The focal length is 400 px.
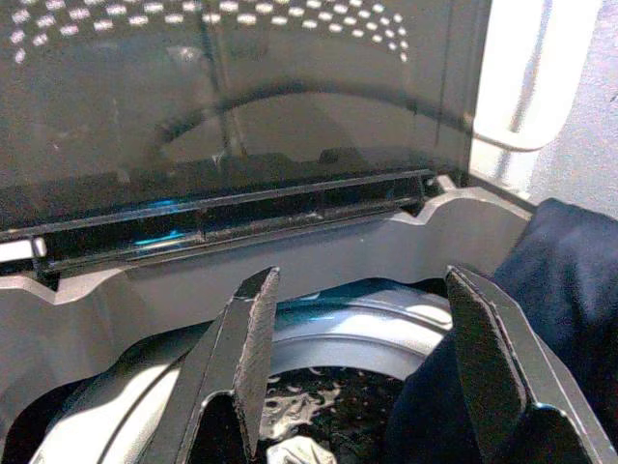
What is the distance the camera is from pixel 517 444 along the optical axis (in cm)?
6.9

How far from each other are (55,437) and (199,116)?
24.6 centimetres

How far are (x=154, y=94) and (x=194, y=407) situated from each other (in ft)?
0.792

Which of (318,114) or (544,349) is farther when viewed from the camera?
(318,114)

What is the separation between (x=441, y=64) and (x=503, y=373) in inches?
13.03

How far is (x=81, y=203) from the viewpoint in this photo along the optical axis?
0.263 m

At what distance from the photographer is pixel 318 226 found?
335 millimetres

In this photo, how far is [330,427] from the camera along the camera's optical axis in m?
0.567

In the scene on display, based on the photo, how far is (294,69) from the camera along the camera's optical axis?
0.293 meters

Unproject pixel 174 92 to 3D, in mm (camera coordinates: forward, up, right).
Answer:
(262, 93, -93)

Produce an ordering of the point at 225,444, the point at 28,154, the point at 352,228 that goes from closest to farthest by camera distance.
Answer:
the point at 225,444
the point at 28,154
the point at 352,228

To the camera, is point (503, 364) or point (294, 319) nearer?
point (503, 364)

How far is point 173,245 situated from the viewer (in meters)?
0.287

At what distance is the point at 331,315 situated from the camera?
0.449 metres

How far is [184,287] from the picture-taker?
30.1 cm

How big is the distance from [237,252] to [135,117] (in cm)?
12.0

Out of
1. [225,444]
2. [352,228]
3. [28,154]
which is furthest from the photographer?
[352,228]

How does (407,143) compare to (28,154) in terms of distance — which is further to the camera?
(407,143)

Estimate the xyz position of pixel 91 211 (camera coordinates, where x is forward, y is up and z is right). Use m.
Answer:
(0.268, 0.014, -0.152)

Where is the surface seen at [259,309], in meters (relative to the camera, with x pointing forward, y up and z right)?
(0.090, -0.018, -0.012)

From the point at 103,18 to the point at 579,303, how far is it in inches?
13.91

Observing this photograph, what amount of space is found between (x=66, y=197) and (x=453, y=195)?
31.6 cm

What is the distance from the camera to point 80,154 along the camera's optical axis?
25.1cm
